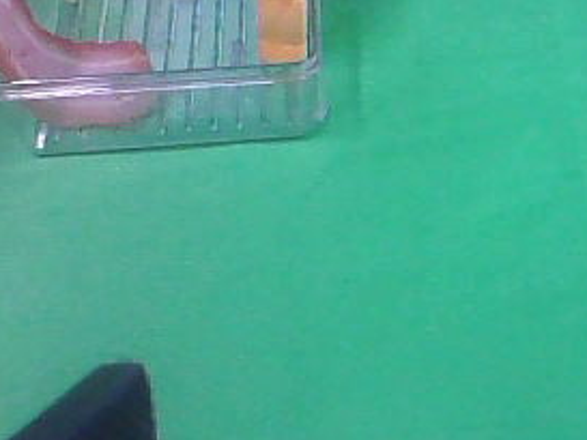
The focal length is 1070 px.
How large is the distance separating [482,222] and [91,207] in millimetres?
159

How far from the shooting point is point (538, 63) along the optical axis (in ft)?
1.569

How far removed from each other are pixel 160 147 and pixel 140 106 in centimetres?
1.9

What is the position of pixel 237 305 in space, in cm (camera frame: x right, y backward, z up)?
(-2.1, -42.0, -3.3)

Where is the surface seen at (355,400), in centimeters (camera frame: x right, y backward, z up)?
(2.3, -39.1, -6.5)

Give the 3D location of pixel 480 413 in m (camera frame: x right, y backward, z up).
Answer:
(0.066, -0.382, -0.069)

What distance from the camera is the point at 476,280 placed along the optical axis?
0.414m

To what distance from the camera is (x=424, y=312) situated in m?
0.408

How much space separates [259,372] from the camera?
0.402 meters

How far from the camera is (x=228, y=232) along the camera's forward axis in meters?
0.440

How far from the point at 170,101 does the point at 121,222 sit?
0.056 m

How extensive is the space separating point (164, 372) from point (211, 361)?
17 millimetres

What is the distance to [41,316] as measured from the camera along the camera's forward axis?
42.7cm

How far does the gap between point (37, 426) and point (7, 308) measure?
0.335 meters

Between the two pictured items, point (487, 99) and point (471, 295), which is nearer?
point (471, 295)

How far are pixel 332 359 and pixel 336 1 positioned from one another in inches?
7.61

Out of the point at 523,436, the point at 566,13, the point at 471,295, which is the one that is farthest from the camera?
the point at 566,13

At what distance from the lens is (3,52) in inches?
17.77

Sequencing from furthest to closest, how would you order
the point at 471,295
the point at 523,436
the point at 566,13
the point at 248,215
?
the point at 566,13 > the point at 248,215 > the point at 471,295 > the point at 523,436

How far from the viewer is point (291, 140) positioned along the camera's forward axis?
466mm

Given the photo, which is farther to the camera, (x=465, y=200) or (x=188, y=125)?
(x=188, y=125)

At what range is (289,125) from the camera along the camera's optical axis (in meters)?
0.467

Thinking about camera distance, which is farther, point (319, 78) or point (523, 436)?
point (319, 78)
